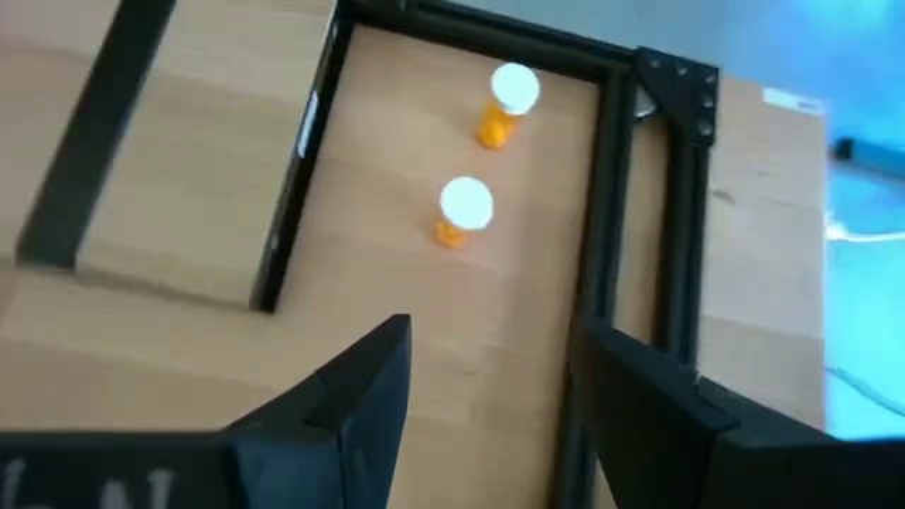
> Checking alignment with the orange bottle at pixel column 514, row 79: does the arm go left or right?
right
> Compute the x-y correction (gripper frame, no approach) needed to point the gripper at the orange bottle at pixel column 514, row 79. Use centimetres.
right by 2.4 cm; up by 5.7 cm
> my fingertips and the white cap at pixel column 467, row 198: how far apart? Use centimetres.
around 13.3 cm
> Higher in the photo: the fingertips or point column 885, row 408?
the fingertips
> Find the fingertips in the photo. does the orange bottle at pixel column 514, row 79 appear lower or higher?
higher
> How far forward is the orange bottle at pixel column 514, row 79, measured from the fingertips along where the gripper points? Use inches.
around 6.9 in
